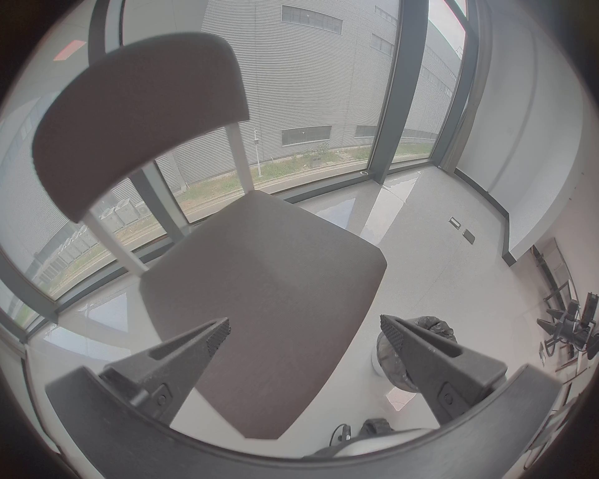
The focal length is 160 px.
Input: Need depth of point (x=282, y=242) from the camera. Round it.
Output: Roughly 29 cm from the viewpoint.
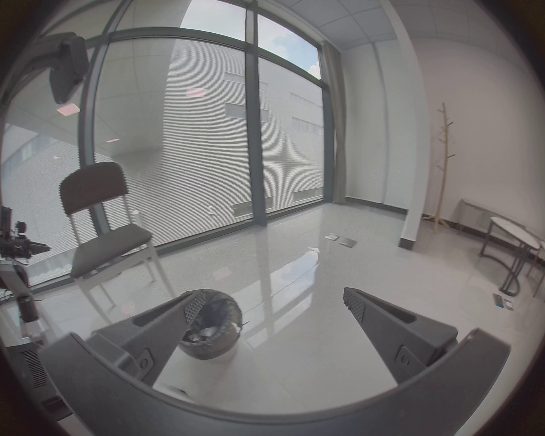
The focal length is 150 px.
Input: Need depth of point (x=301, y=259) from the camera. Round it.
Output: Roughly 106 cm from the viewpoint.
